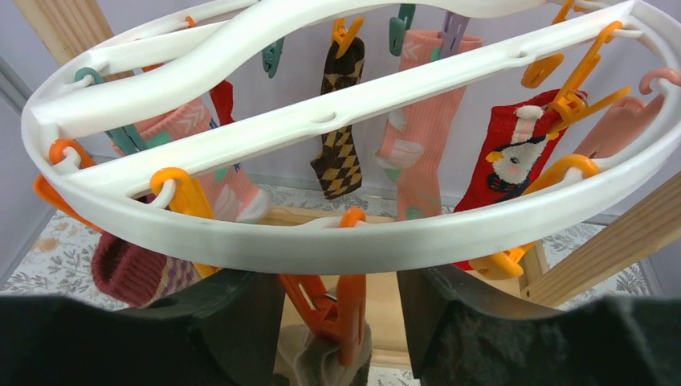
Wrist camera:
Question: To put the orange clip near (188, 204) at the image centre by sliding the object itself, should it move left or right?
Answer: right

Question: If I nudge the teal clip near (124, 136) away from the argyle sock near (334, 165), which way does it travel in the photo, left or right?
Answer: left

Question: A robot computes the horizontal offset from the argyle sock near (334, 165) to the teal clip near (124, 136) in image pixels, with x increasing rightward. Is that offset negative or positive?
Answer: negative

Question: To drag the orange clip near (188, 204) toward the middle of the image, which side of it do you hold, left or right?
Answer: right

